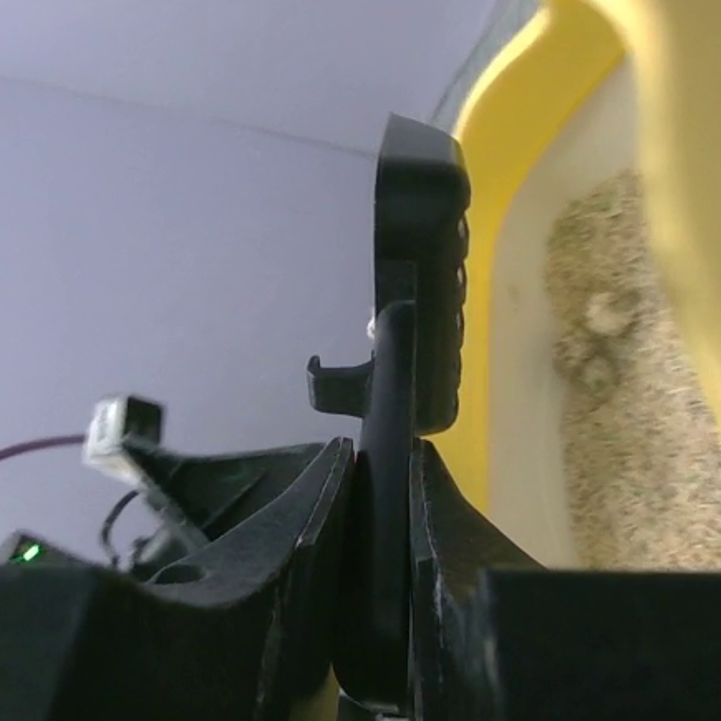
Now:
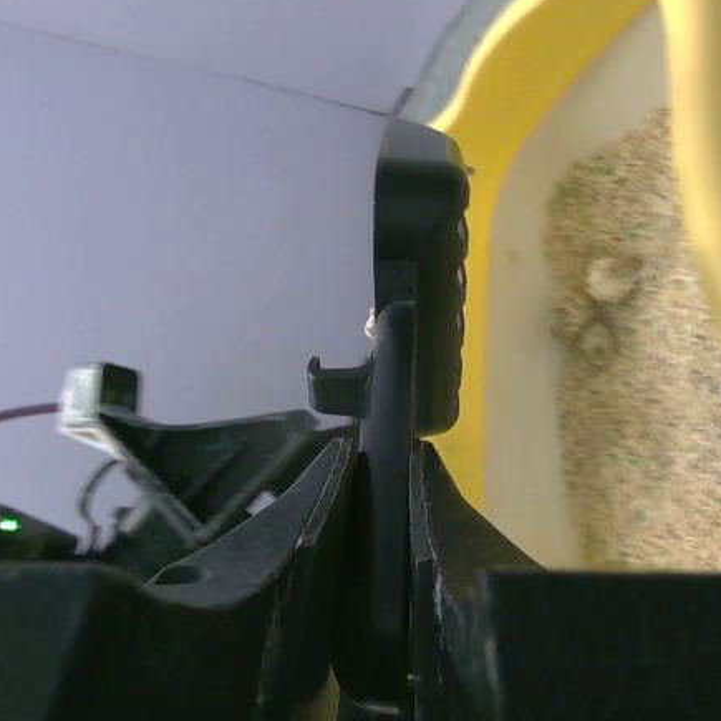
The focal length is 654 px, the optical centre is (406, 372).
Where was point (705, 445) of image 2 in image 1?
[704, 474]
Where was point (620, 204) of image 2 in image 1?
[617, 240]
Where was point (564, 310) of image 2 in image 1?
[565, 344]
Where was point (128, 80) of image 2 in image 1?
[150, 132]
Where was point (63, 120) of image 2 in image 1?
[88, 170]
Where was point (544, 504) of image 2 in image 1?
[549, 538]
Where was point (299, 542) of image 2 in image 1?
on the gripper
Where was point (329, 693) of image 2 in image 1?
on the gripper
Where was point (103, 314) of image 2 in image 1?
[123, 355]
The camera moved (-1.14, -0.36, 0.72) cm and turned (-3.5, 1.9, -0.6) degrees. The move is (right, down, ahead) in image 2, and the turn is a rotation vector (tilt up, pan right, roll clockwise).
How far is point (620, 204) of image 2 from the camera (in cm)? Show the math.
Match in image 1: (617, 240)
Lens distortion: small
Corrected for the turn = (617, 240) rotated by (3.5, -1.9, 0.6) degrees = (598, 202)
Disparity in x = 598 - 620 = -22 px
Pixels from centre = 598 - 406 = 192 px
Depth = (focal length * move right - pixels from centre * move ahead) / disparity = (654 * (-1.14) - 192 * 0.72) / (-22) = (-745.56 - 138.24) / (-22) = -883.8 / (-22) = 40.2 cm
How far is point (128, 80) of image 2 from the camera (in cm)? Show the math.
Match in image 1: (150, 132)
Lens distortion: small
Corrected for the turn = (150, 132) rotated by (3.5, -1.9, 0.6) degrees = (121, 79)
Disparity in x = 121 - 128 = -7 px, too small to triangulate
Depth by eye ~ 87.3 cm
